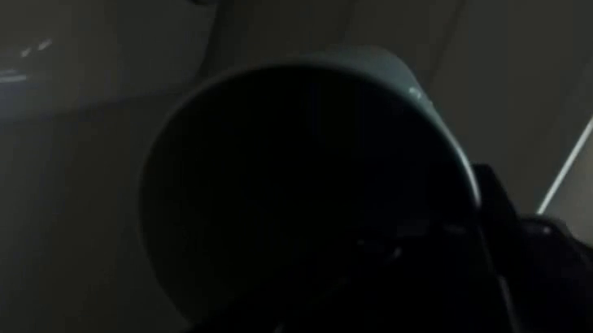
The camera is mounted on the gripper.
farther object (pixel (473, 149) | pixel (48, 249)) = pixel (48, 249)
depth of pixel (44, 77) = 0.343 metres
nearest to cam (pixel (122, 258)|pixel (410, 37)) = pixel (410, 37)
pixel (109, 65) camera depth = 0.378 metres
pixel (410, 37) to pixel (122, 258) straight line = 0.301 metres
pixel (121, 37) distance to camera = 0.373 metres
